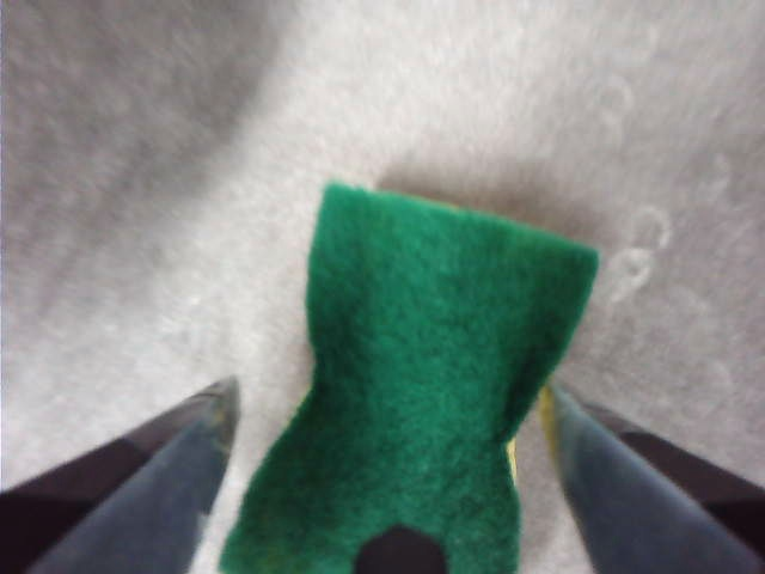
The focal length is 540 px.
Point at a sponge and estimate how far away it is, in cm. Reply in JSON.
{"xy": [445, 310], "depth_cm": 11.9}
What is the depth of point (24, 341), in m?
0.167
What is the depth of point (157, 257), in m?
0.164
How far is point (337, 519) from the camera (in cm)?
11.9
